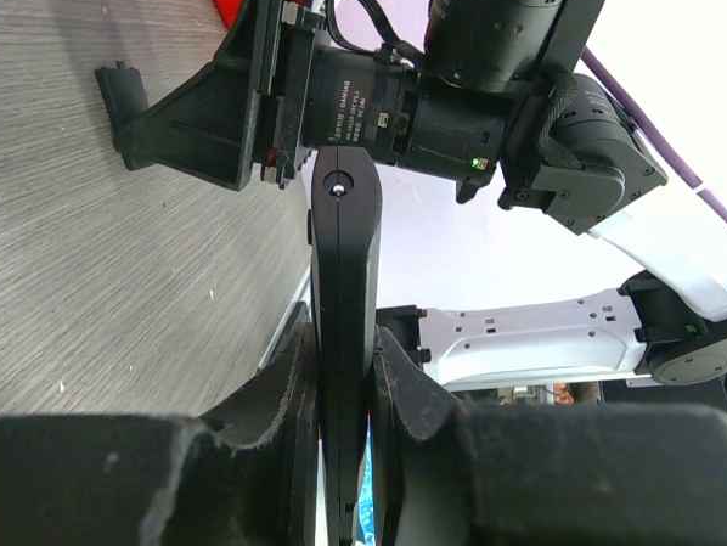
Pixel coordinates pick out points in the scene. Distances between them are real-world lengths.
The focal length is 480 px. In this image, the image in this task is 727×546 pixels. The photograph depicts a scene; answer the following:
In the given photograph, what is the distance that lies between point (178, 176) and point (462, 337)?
0.282 m

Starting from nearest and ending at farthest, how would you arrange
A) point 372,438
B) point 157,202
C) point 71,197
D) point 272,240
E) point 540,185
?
point 372,438 → point 71,197 → point 540,185 → point 157,202 → point 272,240

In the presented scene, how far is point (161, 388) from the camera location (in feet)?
0.930

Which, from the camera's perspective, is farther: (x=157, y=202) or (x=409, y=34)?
(x=409, y=34)

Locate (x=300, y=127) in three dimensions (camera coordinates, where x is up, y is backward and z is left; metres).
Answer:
(0.075, -0.245, 0.032)

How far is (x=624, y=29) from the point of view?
62.3cm

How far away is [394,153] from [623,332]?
28.8 centimetres

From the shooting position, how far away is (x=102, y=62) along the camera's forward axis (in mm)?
262

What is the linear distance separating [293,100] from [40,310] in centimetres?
15.1

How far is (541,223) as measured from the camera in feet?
2.444

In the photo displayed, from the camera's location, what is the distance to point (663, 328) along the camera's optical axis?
0.409 meters

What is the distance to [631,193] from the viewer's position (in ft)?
0.882

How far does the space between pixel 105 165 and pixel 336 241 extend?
221 mm

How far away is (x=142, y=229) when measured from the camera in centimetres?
28.3

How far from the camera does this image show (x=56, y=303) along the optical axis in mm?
211

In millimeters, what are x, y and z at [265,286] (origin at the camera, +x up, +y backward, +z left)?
(-14, -483, 99)

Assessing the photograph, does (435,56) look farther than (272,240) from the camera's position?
No

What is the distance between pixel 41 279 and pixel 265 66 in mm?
140

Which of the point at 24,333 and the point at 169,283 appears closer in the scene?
the point at 24,333

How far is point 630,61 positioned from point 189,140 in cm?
62.7

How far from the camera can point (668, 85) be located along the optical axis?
647 mm

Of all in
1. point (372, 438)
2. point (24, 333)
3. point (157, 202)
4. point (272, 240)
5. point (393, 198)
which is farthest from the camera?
point (393, 198)

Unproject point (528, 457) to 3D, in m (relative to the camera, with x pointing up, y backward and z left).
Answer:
(-0.013, -0.033, -0.011)
